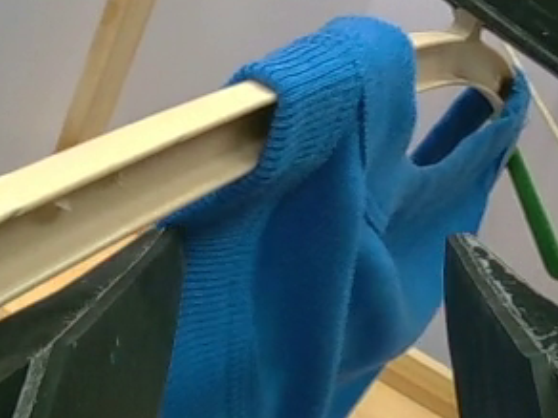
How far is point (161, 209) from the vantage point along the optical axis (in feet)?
0.452

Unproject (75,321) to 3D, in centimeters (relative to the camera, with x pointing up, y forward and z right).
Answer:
(-1.4, 10.2, -2.6)

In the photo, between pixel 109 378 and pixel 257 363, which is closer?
pixel 109 378

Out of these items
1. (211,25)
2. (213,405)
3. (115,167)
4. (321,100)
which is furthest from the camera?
(211,25)

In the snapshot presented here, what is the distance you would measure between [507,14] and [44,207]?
0.145 meters

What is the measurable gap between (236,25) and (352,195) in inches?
25.78

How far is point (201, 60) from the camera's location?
791mm

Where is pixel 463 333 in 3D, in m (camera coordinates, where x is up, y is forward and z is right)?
(-0.021, 0.128, 0.032)

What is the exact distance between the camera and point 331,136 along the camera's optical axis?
0.498ft

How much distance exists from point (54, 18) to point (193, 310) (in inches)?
21.57

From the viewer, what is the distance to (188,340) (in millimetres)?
163

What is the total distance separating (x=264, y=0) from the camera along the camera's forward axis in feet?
2.575

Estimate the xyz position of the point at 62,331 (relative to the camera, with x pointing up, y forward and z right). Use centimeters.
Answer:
(-1.5, 9.9, -2.7)

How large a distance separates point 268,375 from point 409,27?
29.74 inches

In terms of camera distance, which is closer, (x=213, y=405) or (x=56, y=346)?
(x=56, y=346)

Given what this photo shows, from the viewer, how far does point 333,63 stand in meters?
0.146

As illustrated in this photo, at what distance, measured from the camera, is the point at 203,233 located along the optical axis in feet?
0.516

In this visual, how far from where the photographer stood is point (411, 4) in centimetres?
86.6

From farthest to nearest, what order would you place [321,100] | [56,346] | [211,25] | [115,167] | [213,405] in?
[211,25] > [213,405] > [321,100] > [115,167] > [56,346]

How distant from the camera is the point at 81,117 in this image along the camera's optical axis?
1.970 ft

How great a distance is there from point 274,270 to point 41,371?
3.43 inches

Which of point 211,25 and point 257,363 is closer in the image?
point 257,363

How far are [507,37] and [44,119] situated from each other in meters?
0.592
